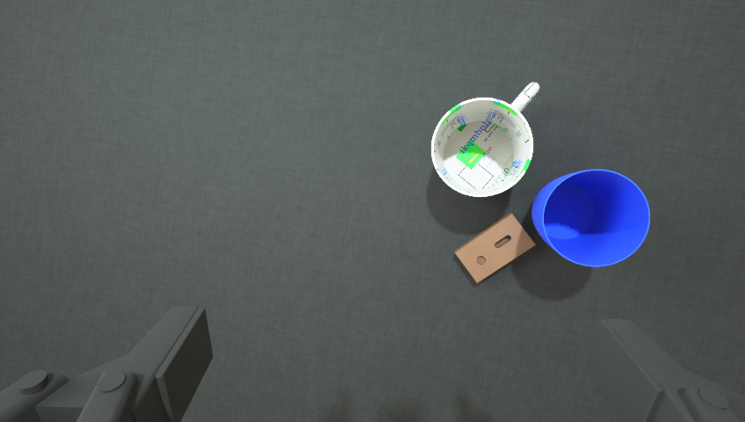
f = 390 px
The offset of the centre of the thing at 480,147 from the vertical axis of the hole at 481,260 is 11 cm.
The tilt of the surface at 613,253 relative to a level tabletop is 89 degrees.
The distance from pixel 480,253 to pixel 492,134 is 12 cm.
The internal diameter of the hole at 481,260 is 1 cm.
